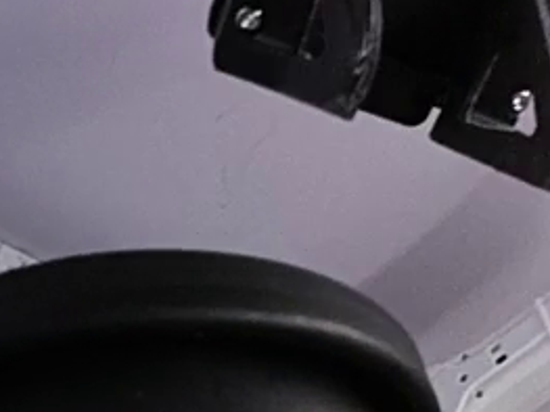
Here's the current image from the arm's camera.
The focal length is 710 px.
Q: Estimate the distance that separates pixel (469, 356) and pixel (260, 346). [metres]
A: 0.447 metres.
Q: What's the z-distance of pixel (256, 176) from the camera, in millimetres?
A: 655 millimetres.
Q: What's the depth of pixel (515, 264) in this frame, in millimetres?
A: 668 millimetres.
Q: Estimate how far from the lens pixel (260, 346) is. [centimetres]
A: 7.3 centimetres.
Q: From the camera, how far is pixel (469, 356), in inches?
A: 19.2 inches.
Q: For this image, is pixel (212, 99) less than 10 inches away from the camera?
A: No.
